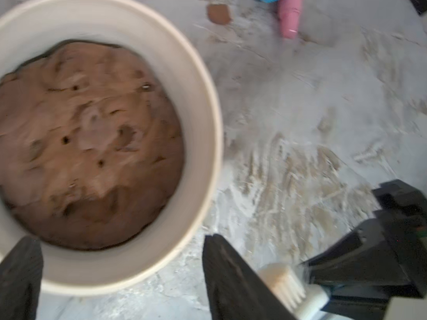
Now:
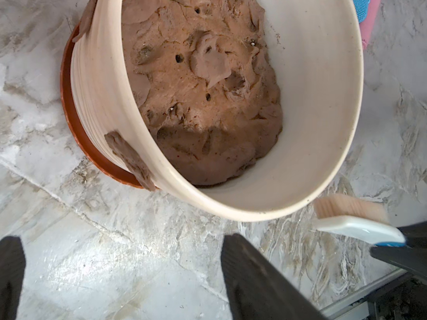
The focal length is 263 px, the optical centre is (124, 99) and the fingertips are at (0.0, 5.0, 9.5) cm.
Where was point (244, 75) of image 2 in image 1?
[135, 125]
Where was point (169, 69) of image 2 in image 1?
[57, 155]
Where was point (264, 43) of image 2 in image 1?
[156, 82]
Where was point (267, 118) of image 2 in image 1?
[166, 158]
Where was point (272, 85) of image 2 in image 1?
[172, 119]
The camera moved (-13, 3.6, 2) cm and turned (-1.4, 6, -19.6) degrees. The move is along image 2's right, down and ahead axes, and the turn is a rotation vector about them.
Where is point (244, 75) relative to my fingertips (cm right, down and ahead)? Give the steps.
In image 1: (135, 125)
Lens distortion: small
Corrected for the turn = (135, 125) rotated by (1.4, -6, 19.6) degrees = (100, 116)
Disparity in x = 100 - 244 = -144 px
Pixels from centre = 100 - 124 = -24 px
Depth = (focal length × move right - pixels from centre × move ahead) / disparity = (263 × (-13) - (-24) × 2) / (-144) = (-3419 - (-48)) / (-144) = -3371 / (-144) = 23.4 cm
Right of the camera = (x - centre x) × depth / focal length = (244 - 124) × 23.4 / 263 = 10.7 cm
Down from the camera = (y - centre y) × depth / focal length = (75 - 99) × 23.4 / 263 = -2.1 cm
Offset = (right, down, depth) - fingertips = (10.7, -2.1, 23.4) - (0.0, 5.0, 9.5) = (10.7, -7.1, 13.9) cm
Between the fingers? no
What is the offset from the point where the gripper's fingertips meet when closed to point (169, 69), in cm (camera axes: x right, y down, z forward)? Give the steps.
In image 1: (57, 155)
Lens distortion: small
Corrected for the turn = (57, 155) rotated by (1.4, -6, 19.6) degrees = (13, 119)
Disparity in x = 13 - 169 = -156 px
Pixels from centre = 13 - 124 = -111 px
Depth = (focal length × move right - pixels from centre × move ahead) / disparity = (263 × (-13) - (-111) × 2) / (-156) = (-3419 - (-222)) / (-156) = -3197 / (-156) = 20.5 cm
Right of the camera = (x - centre x) × depth / focal length = (169 - 124) × 20.5 / 263 = 3.5 cm
Down from the camera = (y - centre y) × depth / focal length = (69 - 99) × 20.5 / 263 = -2.3 cm
Offset = (right, down, depth) - fingertips = (3.5, -2.3, 20.5) - (0.0, 5.0, 9.5) = (3.5, -7.3, 11.0) cm
Between the fingers? no
